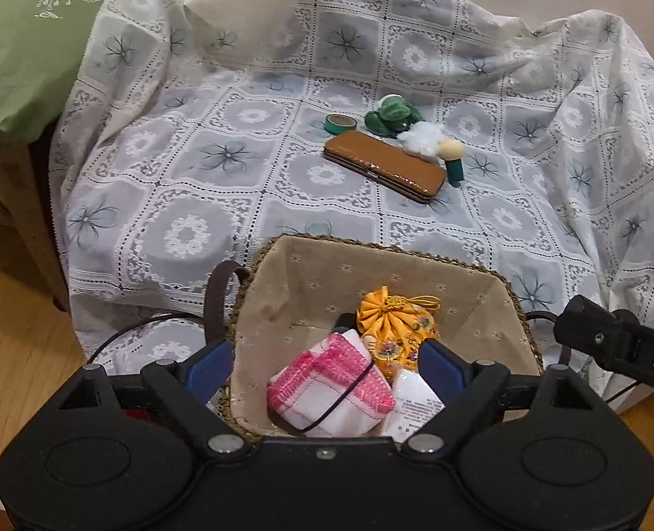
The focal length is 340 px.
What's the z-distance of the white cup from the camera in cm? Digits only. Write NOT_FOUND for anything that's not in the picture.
NOT_FOUND

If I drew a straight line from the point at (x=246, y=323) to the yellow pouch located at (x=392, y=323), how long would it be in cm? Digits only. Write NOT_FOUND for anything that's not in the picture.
12.6

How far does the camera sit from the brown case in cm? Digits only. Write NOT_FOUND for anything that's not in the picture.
38.7

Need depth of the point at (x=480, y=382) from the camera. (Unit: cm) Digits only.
8.3

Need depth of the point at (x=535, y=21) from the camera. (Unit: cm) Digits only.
41.6

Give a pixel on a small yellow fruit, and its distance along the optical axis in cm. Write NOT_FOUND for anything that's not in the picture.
NOT_FOUND

